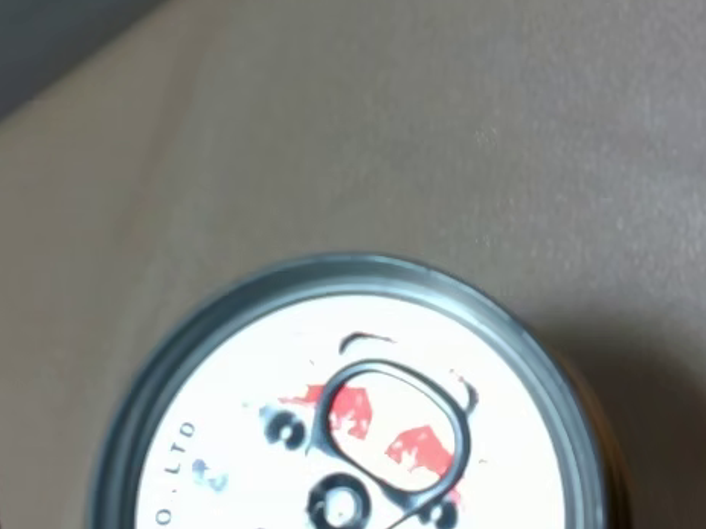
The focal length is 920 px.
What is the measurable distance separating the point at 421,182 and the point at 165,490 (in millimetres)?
121

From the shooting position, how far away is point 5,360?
0.225 meters

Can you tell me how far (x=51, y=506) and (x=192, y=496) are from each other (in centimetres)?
11.5

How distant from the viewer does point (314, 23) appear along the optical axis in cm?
23.7

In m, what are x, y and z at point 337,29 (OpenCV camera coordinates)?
(-0.004, -0.059, 0.235)

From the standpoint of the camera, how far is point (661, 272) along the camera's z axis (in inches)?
7.71

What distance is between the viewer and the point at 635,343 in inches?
7.56

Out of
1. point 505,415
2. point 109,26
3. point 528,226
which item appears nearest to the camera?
point 505,415

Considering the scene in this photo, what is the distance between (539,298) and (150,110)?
0.111 metres

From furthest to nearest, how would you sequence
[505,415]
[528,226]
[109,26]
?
[109,26]
[528,226]
[505,415]

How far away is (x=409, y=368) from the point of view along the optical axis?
0.109m

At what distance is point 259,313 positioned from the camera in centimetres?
11.6

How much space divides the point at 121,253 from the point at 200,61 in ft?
0.180

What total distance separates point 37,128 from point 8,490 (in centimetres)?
9.4

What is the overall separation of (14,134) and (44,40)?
0.097ft

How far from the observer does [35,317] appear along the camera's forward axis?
0.744 ft

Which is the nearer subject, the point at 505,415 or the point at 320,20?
the point at 505,415

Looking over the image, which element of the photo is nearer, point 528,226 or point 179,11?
point 528,226

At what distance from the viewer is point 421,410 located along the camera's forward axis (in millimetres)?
107

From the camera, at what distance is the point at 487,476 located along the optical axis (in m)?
0.103

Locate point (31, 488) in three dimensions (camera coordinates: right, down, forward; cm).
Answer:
(-7.4, 5.2, 21.3)

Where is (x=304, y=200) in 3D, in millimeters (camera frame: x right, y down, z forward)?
(-12, -15, 221)

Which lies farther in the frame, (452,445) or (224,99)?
(224,99)
